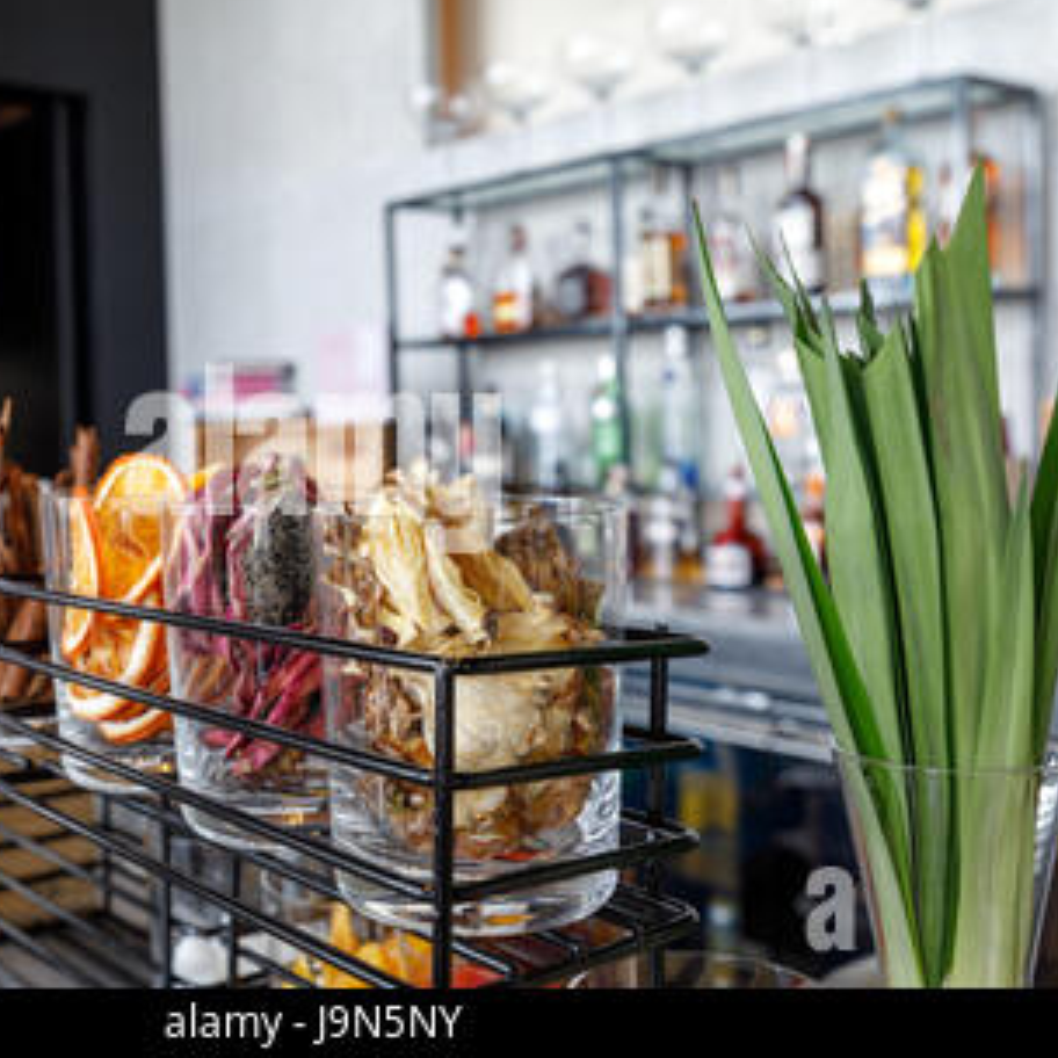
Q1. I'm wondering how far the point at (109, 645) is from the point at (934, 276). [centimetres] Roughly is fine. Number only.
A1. 26

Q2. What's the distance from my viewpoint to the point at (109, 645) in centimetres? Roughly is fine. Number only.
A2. 58

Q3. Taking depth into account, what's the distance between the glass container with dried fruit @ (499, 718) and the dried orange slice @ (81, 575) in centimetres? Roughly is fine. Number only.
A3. 17

